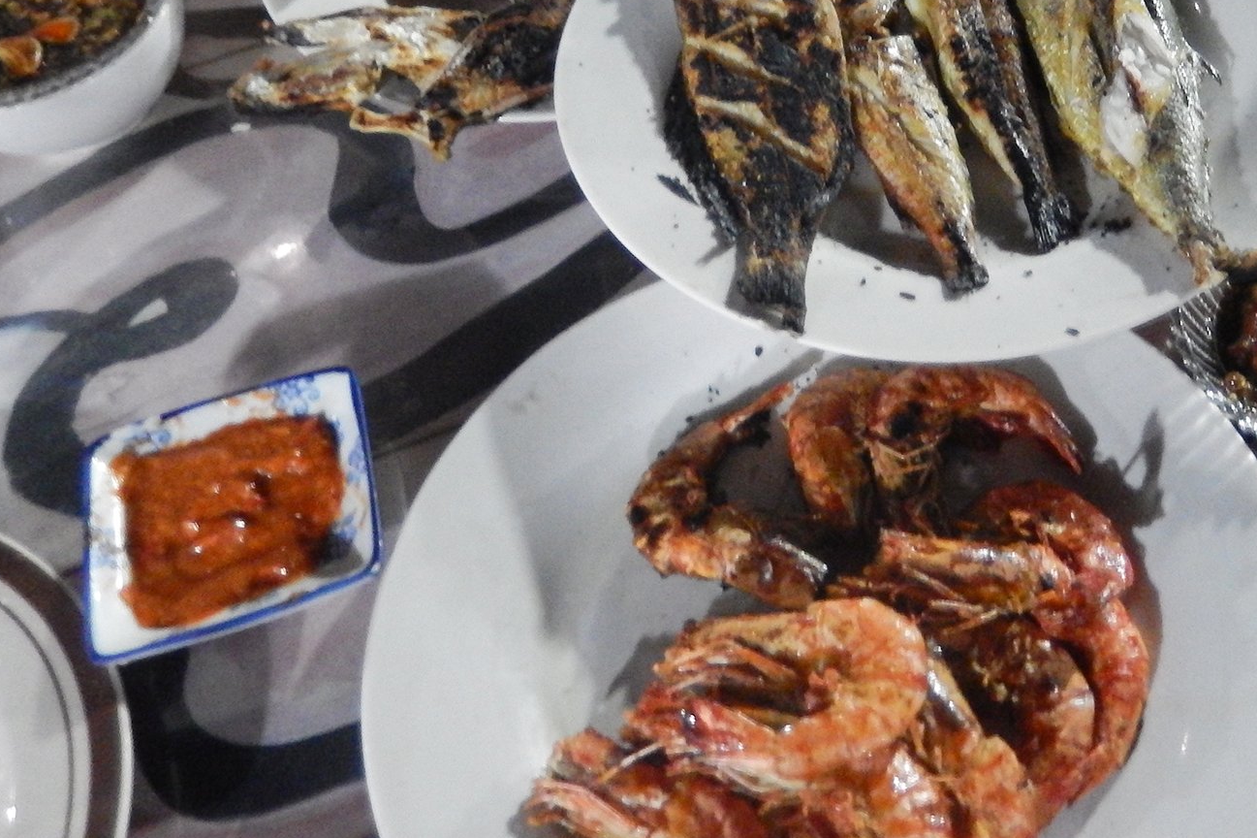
(1) Along the viewing direction, how far away is the white round plate seen at (862,223), in mm? Just the number.
Solution: 440
